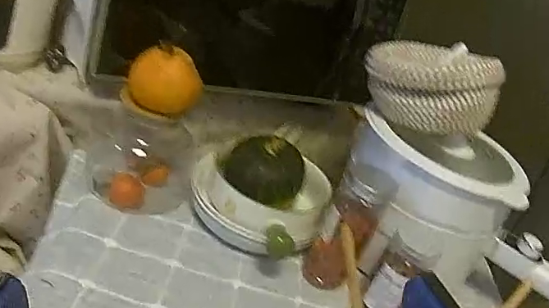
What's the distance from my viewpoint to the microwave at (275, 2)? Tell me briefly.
Seen from the camera, the microwave at (275, 2) lies at a depth of 65.0 cm.
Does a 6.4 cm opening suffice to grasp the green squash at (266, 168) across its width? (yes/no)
no
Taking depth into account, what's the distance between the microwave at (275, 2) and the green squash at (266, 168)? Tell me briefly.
distance from the microwave at (275, 2) to the green squash at (266, 168) is roughly 22.5 cm
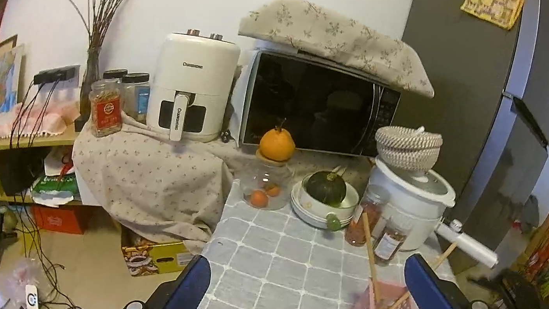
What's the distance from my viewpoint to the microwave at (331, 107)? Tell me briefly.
Seen from the camera, the microwave at (331, 107) lies at a depth of 63.1 cm.
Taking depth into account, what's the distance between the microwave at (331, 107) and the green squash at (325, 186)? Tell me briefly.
distance from the microwave at (331, 107) to the green squash at (325, 186) is roughly 22.5 cm
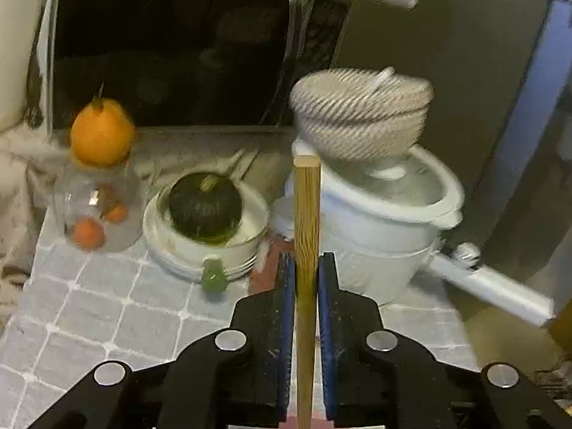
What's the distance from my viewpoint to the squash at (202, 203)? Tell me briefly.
Seen from the camera, the squash at (202, 203) lies at a depth of 47.6 cm.
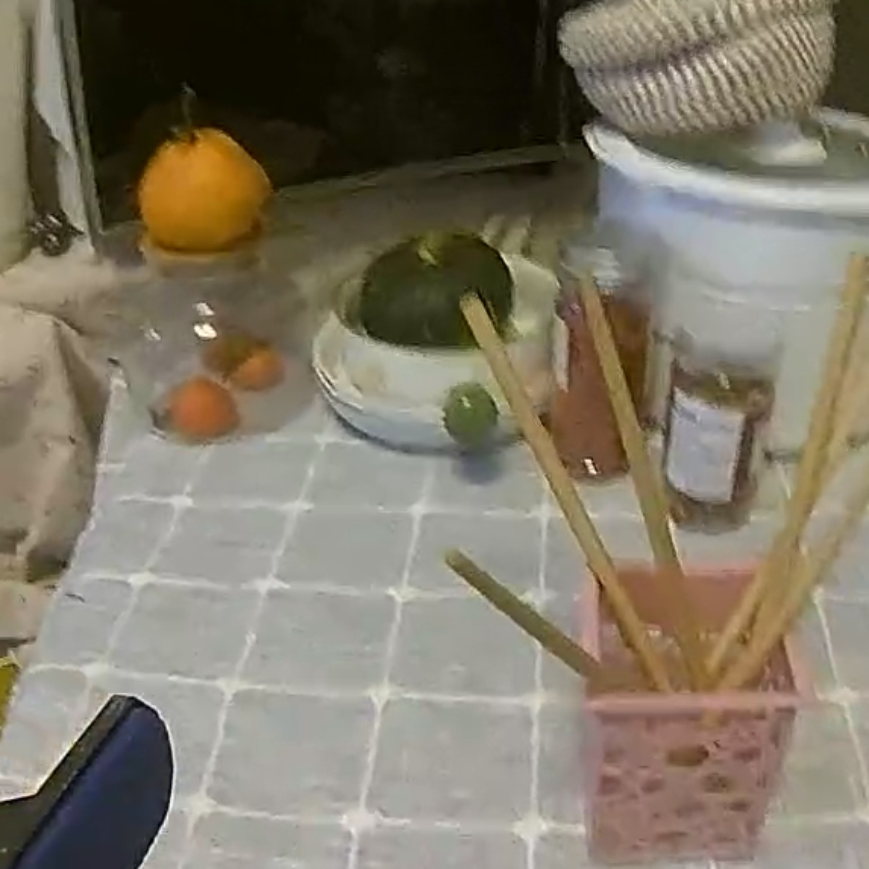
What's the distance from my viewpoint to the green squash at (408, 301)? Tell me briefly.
Seen from the camera, the green squash at (408, 301) lies at a depth of 57.2 cm.
